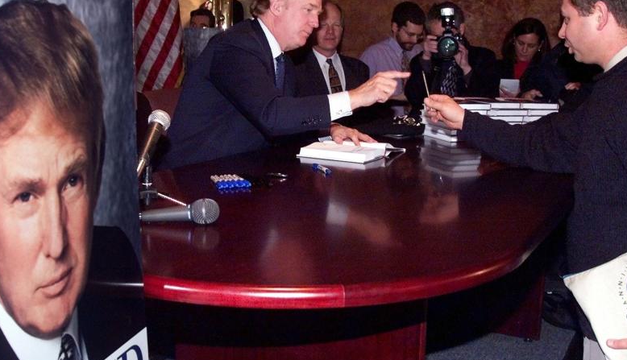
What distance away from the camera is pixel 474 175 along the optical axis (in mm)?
2255

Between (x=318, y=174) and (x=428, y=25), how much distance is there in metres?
2.93

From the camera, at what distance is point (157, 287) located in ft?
3.94

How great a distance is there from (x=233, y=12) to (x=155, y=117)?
462 cm

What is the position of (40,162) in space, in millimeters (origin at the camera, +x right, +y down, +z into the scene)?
(-308, -20, 828)

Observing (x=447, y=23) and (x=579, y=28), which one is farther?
(x=447, y=23)

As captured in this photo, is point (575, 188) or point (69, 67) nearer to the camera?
point (69, 67)

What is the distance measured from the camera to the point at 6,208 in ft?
2.60

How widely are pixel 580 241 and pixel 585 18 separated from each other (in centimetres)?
54

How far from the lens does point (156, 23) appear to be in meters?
5.27

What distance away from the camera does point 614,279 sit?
5.20ft

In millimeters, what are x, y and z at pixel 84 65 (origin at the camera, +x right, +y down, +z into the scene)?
(-281, -140, 899)

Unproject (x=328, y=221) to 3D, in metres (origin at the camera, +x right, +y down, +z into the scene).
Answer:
(0.03, 0.09, 1.61)

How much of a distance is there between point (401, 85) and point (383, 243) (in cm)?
401

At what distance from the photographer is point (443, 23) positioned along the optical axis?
4121 mm

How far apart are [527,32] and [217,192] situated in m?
3.94

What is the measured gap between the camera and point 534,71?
167 inches

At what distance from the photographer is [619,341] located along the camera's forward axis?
158 cm

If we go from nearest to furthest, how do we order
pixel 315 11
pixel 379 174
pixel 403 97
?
pixel 379 174
pixel 315 11
pixel 403 97

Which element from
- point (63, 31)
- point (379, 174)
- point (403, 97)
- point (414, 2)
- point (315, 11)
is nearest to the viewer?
point (63, 31)

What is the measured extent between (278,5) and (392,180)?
962 mm

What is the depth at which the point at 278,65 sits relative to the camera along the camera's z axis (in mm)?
2845

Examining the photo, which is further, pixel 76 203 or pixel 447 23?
pixel 447 23
